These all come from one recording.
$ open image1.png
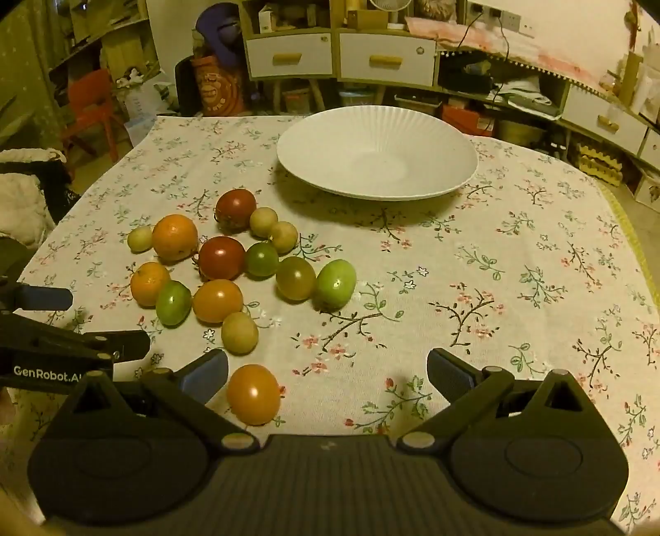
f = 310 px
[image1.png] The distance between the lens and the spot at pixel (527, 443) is 4.7 centimetres.
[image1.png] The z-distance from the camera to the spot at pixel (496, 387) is 7.5 centimetres.
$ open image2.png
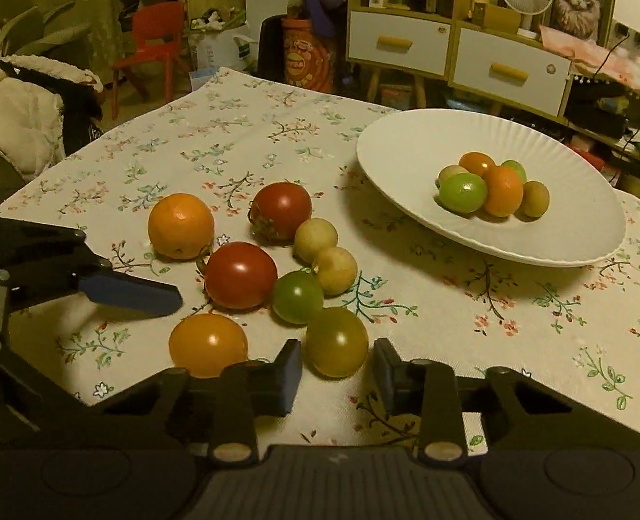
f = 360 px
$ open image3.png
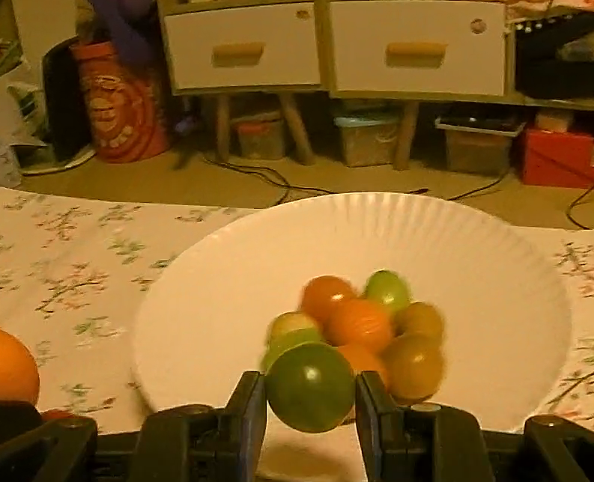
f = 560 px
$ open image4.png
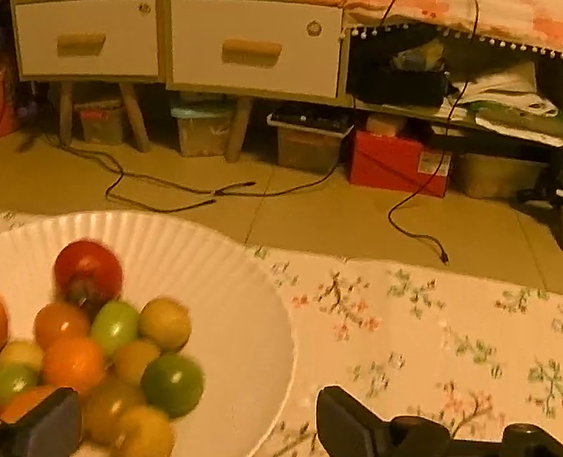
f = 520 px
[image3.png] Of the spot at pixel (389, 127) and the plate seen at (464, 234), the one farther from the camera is the spot at pixel (389, 127).
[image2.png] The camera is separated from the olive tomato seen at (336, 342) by 14.9 centimetres.
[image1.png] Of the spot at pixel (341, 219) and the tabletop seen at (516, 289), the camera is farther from the spot at pixel (341, 219).
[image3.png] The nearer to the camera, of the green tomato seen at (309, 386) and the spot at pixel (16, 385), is the green tomato seen at (309, 386).
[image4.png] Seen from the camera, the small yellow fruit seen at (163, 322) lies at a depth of 24.6 centimetres.
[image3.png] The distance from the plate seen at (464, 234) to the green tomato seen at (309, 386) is 19.4 centimetres.
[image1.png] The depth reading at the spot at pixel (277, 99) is 119.5 centimetres.
